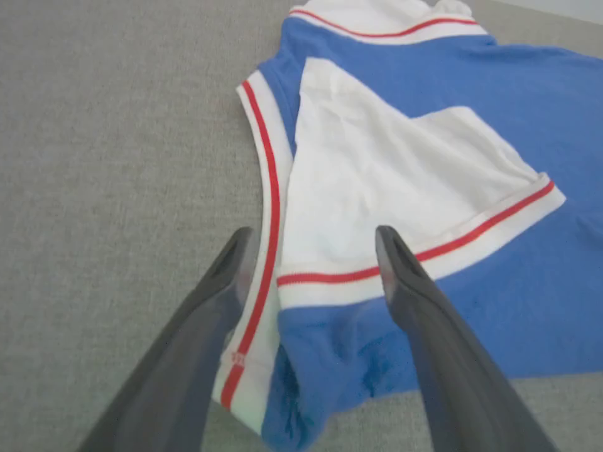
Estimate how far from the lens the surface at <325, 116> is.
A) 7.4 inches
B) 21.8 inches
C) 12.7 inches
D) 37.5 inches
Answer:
A) 7.4 inches
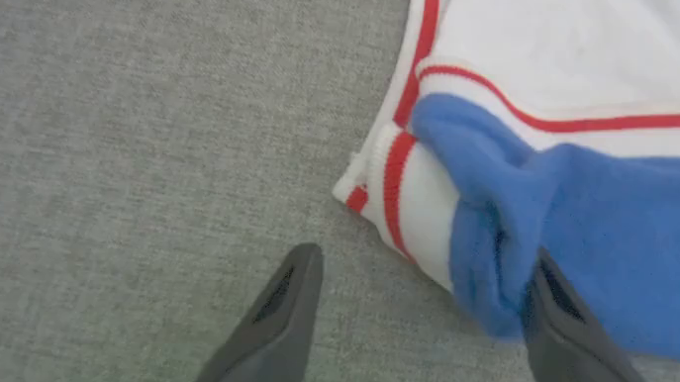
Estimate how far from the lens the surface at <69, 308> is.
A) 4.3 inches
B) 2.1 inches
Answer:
A) 4.3 inches
